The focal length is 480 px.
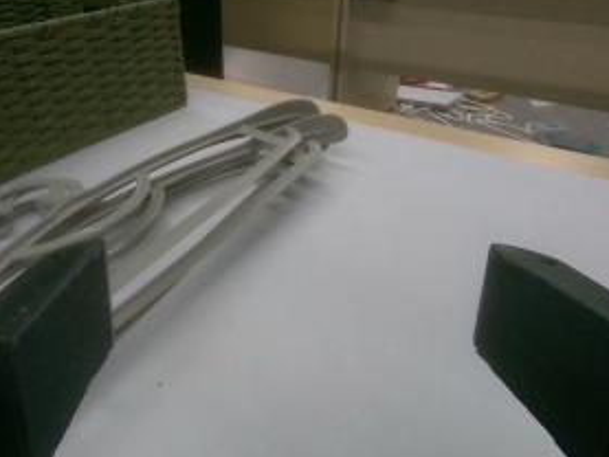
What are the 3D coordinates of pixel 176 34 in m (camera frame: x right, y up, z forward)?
(-0.141, 0.215, 0.515)

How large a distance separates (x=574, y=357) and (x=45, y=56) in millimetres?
447

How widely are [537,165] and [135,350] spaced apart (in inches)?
14.60

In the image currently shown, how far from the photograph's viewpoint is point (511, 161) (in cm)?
44.7

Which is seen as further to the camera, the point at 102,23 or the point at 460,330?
the point at 102,23

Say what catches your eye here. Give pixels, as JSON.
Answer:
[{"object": "hangers", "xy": [223, 165]}]

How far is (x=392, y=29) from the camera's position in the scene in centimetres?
174.7

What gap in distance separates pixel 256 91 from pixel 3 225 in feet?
1.349

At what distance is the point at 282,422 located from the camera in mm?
217

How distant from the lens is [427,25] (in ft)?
5.542

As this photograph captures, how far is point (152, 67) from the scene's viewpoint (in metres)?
0.499

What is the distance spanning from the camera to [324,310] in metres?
0.280

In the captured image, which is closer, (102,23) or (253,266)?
(253,266)

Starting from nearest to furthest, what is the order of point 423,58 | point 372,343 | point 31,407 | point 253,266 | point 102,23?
point 31,407
point 372,343
point 253,266
point 102,23
point 423,58

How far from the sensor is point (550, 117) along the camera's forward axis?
2.365 metres

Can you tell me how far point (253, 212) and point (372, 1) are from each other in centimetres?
161.7

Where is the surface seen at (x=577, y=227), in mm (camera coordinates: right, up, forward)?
(191, 1, 360)

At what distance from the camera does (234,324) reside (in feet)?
0.880
